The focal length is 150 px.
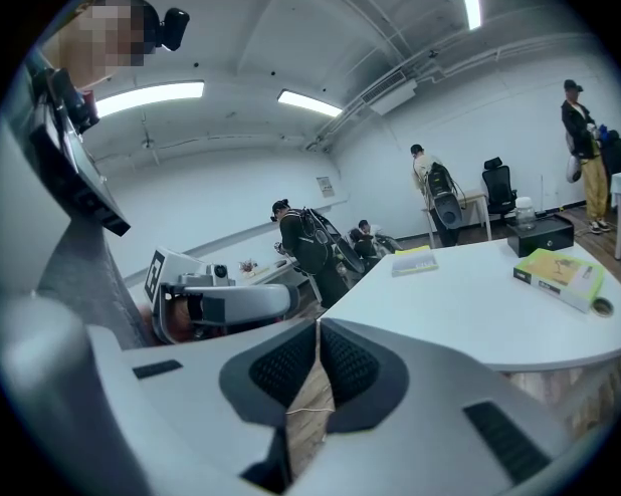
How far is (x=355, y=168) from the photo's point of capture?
11.509 ft

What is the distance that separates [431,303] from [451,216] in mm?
1666

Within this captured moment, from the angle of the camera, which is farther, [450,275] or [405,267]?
[405,267]

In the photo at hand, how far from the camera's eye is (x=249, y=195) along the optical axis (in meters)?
2.57

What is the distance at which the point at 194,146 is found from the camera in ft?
6.13

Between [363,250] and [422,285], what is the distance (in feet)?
4.88

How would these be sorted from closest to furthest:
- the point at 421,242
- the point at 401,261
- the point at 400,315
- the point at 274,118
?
1. the point at 400,315
2. the point at 401,261
3. the point at 274,118
4. the point at 421,242

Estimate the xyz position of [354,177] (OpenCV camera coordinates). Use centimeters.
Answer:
(113.7, -185.9, 364.0)

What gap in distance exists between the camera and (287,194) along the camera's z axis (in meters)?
3.02

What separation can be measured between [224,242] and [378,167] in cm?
357.9

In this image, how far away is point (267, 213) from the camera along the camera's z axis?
2.75 meters

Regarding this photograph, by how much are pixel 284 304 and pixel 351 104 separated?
361.1 cm

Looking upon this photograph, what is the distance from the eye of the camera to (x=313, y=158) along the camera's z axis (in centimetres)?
352.6

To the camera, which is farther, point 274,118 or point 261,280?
point 274,118

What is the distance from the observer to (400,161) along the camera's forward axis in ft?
8.73

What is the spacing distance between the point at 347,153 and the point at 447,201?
301.0 centimetres

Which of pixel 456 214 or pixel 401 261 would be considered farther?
pixel 456 214

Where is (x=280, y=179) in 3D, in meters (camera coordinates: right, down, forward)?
(-0.625, -1.432, 2.960)

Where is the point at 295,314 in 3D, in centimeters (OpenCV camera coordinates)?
(-21.9, 98.6, 213.0)

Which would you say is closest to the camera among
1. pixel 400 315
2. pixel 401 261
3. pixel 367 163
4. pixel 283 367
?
pixel 283 367

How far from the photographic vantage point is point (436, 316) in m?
0.29

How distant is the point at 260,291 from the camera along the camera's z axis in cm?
10.8

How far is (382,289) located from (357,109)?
356.2 cm
